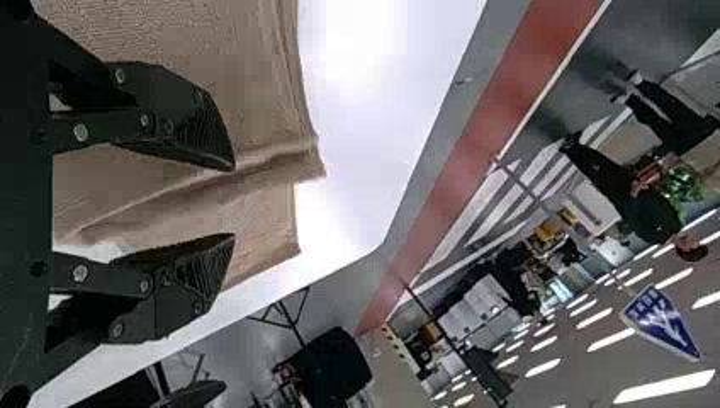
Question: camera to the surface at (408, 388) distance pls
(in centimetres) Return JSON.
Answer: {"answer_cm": 607.7}

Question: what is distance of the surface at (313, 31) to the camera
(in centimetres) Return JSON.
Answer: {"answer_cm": 29.6}

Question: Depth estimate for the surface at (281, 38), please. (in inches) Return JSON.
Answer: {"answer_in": 10.8}

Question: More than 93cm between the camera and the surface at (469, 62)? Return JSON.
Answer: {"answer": true}

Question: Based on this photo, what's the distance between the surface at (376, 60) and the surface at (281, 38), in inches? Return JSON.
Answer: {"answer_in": 4.5}

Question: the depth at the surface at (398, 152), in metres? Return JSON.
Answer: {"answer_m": 0.521}

